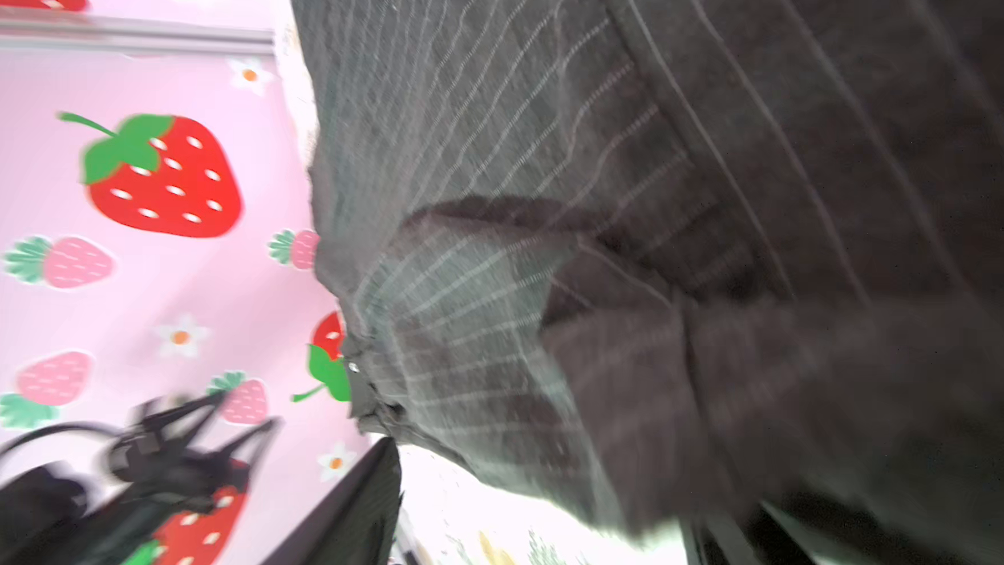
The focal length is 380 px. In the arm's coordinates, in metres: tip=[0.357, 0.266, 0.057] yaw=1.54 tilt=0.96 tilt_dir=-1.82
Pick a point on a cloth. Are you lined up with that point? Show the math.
Cloth: at (595, 111)
Going straight down, the gripper lands at: (635, 397)
Offset right in the image ≈ -0.012 m
Offset up in the image ≈ 0.078 m
Image right, in the arm's axes = (cos(yaw), sin(yaw)) = (cos(1.54), sin(1.54)) = (0.031, 1.000)
Image up, in the arm's axes = (-sin(yaw), cos(yaw)) = (-1.000, 0.031)
Move = offset right · image right + offset up · image up = -0.012 · (0.031, 1.000) + 0.078 · (-1.000, 0.031) = (-0.078, -0.010) m
Target = tip + move = (0.357, 0.266) + (-0.078, -0.010) = (0.279, 0.256) m
Length of the move = √((-0.078)² + (-0.010)²) = 0.079 m
Lined up (within 0.02 m)? 0.079 ≥ 0.02, so no
